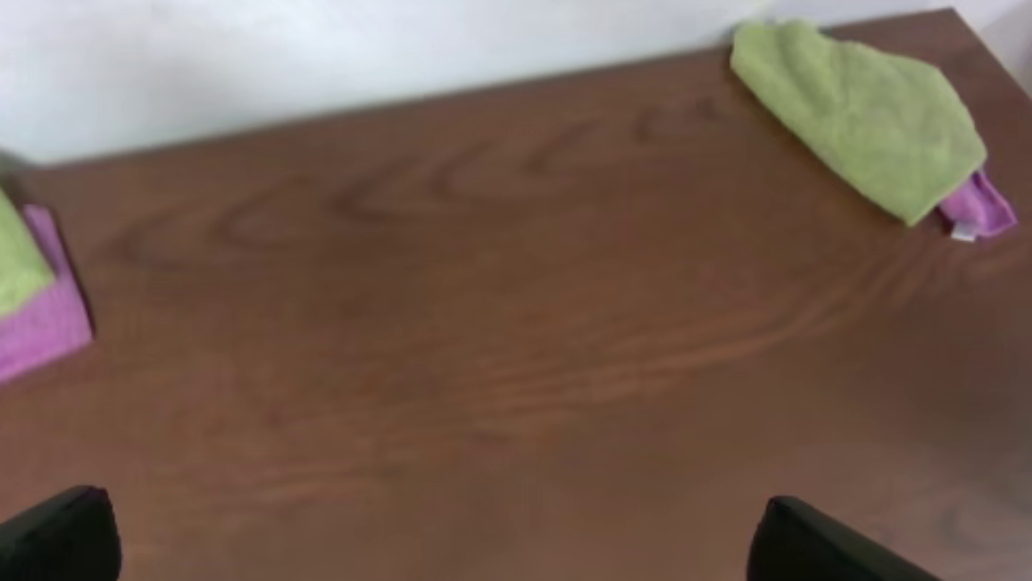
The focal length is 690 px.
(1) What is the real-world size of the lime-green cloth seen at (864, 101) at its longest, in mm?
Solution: Approx. 263 mm.
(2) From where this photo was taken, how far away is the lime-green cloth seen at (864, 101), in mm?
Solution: Approx. 750 mm.
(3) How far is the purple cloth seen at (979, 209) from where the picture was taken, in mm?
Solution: Approx. 724 mm.
